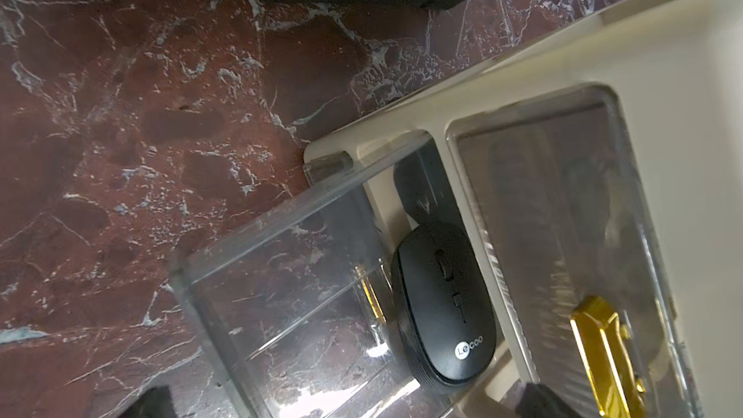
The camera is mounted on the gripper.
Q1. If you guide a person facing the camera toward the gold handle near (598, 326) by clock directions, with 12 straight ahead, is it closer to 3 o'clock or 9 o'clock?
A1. 9 o'clock

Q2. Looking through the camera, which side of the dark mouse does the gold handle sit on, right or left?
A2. right

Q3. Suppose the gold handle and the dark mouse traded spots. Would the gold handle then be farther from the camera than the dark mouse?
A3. yes

